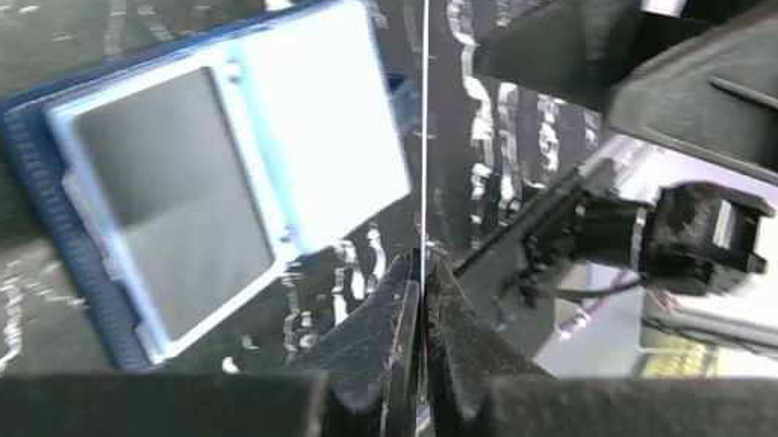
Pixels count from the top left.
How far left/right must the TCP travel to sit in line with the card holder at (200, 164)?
79 mm to the left
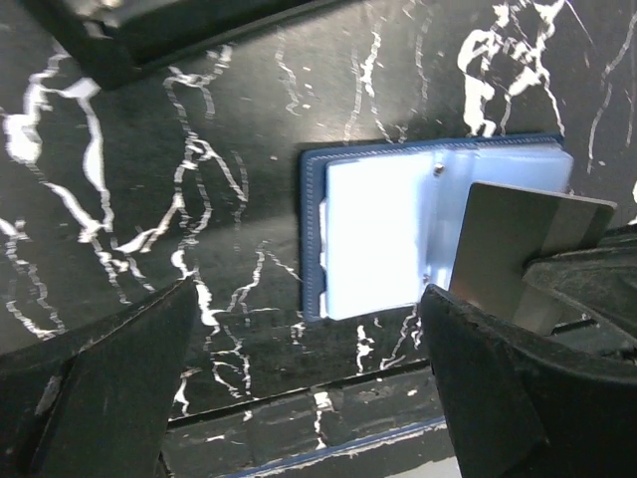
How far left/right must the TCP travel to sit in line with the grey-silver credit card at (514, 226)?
91 mm to the right
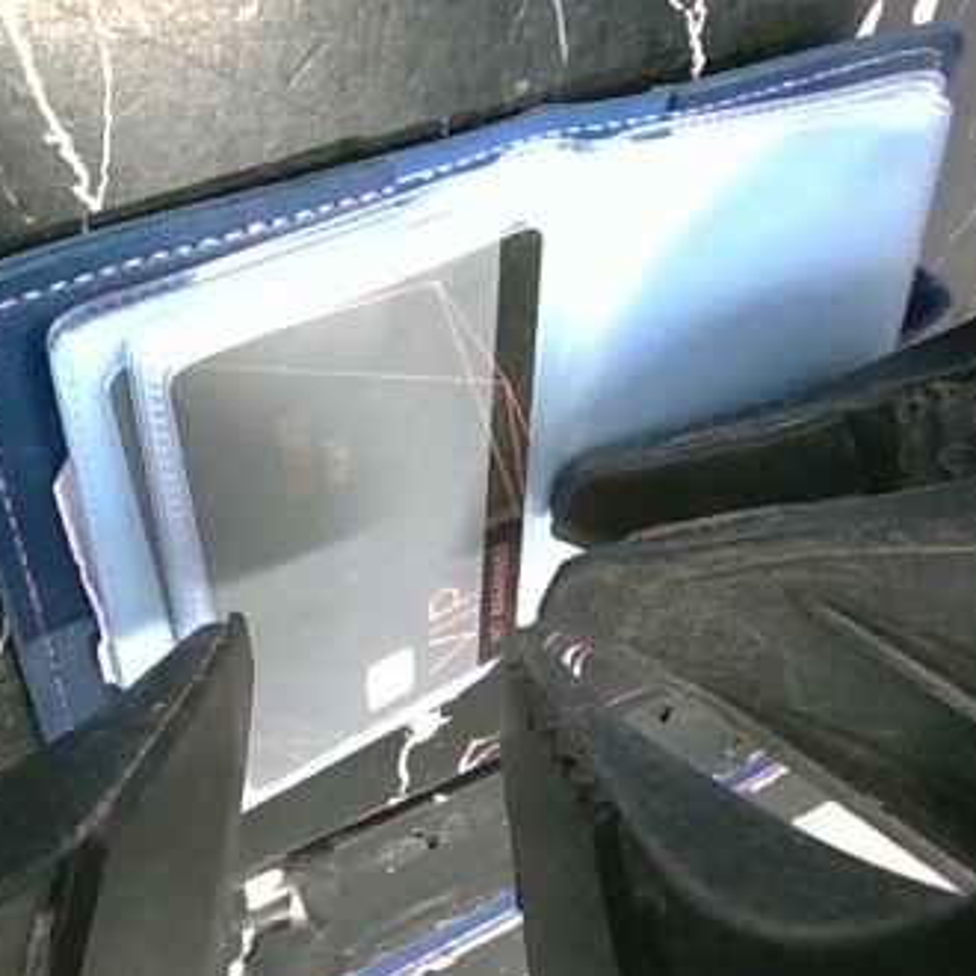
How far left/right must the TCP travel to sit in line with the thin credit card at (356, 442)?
2 mm to the left
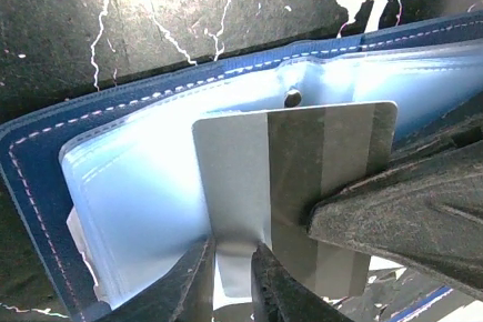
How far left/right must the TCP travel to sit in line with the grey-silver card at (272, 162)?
12 mm to the right
